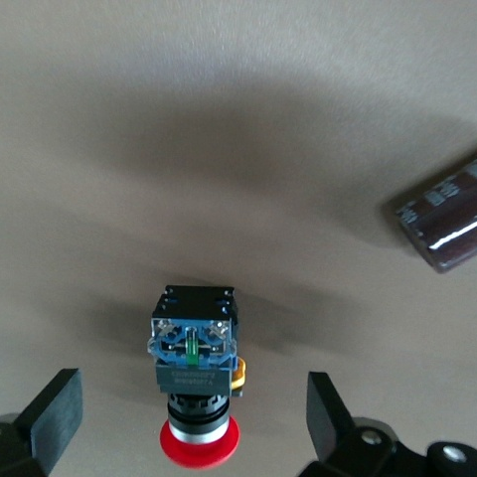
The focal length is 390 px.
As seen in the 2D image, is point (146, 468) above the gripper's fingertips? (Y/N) N
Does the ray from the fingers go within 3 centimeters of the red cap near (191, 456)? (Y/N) N
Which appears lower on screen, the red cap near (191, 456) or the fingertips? the red cap near (191, 456)
